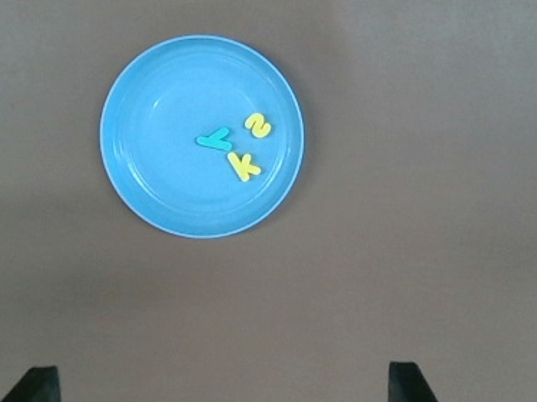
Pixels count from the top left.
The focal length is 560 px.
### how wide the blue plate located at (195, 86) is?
approx. 19.7 centimeters

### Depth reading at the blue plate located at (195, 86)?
approx. 55.1 centimeters

